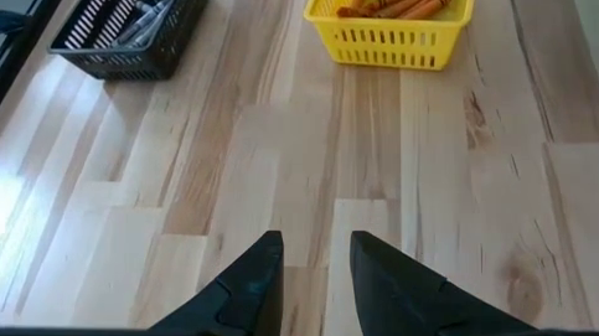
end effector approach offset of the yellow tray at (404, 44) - 21 centimetres
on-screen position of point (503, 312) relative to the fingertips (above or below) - below
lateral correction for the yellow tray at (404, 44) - right
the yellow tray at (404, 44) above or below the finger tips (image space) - above
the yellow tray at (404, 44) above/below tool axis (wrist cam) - up 5 centimetres
